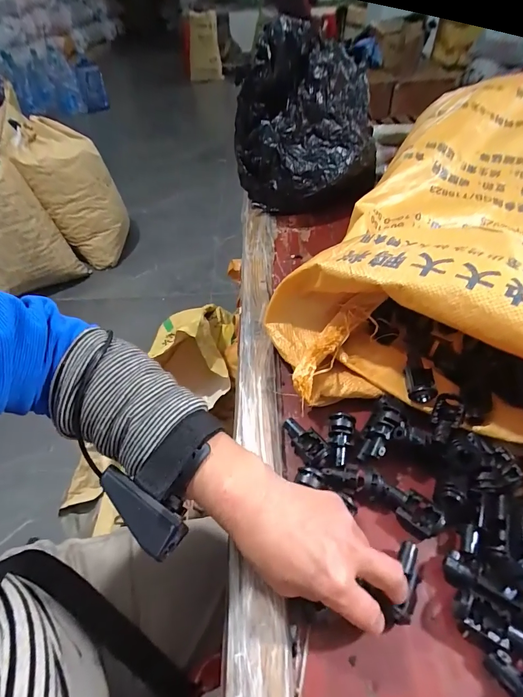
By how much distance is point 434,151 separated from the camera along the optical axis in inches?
21.11

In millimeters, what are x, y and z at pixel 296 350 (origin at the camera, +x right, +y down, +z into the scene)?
(39, 2, 401)

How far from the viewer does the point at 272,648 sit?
0.240m

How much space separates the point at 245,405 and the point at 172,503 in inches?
5.66

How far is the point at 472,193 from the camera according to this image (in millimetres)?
526

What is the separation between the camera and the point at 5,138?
1.592 m

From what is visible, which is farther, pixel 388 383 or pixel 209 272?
pixel 209 272

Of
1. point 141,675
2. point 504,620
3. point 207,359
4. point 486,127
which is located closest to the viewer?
point 504,620

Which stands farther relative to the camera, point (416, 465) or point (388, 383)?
point (388, 383)

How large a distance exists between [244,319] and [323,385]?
147 mm

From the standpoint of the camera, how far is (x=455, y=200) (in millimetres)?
522

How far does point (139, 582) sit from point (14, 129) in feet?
6.324

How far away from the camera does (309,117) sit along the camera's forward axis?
0.581 m

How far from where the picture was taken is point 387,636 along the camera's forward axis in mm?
255

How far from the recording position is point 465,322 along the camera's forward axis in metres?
0.291

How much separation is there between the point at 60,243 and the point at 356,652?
183.4 cm

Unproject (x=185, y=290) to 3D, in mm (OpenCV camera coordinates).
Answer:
(-350, -266, 1627)

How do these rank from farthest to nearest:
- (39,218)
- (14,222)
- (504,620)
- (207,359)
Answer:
(39,218) → (14,222) → (207,359) → (504,620)

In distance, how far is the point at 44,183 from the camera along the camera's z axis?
5.130ft

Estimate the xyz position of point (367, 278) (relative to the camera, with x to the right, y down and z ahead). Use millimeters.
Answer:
(99, -66, 332)

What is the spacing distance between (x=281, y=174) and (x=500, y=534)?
57.2 cm

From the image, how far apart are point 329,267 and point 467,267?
125 mm

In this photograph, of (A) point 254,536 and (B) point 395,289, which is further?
(B) point 395,289
